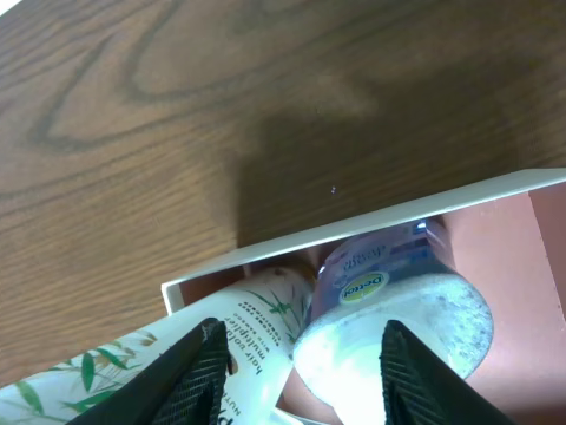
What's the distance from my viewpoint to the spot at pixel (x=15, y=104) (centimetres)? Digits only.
31.7
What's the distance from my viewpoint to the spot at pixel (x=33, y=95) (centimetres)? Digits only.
31.1
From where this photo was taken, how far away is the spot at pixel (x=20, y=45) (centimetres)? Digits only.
31.0
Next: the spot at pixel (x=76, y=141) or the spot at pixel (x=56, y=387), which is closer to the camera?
spot at pixel (x=56, y=387)
